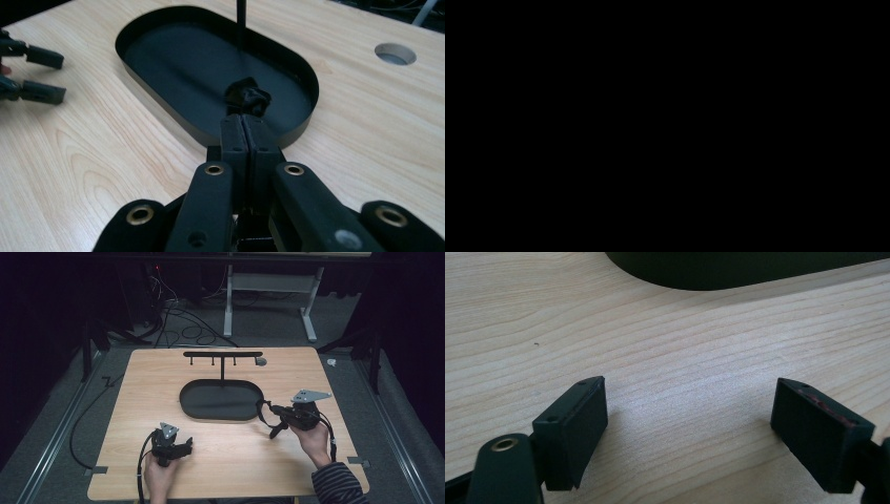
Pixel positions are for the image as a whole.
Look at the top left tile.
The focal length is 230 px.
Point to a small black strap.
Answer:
(248, 97)

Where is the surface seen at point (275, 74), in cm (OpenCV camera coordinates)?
(6.8, -6.6, 29.1)

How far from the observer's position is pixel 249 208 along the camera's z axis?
0.09m

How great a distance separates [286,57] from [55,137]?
284 millimetres

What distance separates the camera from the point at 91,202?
0.21m

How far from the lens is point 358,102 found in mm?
258

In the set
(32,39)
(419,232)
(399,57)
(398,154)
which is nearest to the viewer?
(419,232)

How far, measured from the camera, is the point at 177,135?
246 millimetres

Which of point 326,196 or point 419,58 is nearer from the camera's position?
point 326,196

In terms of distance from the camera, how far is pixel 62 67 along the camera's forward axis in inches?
13.18

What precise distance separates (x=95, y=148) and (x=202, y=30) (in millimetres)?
237

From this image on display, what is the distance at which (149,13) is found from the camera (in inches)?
13.90

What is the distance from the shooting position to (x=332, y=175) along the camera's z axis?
0.21m

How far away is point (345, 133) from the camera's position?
0.23 m

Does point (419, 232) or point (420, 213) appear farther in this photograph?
point (420, 213)

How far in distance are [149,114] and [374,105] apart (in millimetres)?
257

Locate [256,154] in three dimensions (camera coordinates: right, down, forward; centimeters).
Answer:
(1.2, 1.0, 8.2)

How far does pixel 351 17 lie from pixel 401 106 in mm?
191
